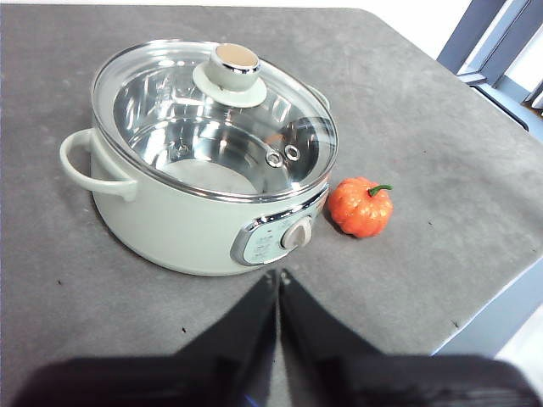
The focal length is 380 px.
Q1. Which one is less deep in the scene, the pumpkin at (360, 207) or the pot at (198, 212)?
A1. The pot.

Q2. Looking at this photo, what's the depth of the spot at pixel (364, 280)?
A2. 46.7 centimeters.

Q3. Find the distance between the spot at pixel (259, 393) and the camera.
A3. 9.3 centimeters.

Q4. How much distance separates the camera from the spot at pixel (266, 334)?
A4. 10.5 centimeters.

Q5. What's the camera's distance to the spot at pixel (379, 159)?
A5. 64.8 centimeters.

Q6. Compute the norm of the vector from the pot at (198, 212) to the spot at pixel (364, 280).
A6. 24.5 centimeters.

